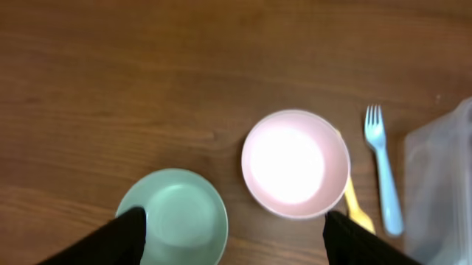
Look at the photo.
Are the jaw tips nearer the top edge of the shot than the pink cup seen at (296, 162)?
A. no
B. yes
A.
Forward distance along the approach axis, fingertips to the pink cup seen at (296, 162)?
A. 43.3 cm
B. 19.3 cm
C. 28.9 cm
B.
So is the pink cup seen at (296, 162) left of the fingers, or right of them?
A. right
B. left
A.
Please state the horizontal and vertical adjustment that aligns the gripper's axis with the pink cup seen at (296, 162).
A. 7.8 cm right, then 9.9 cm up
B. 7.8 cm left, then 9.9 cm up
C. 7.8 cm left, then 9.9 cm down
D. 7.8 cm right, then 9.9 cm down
D.
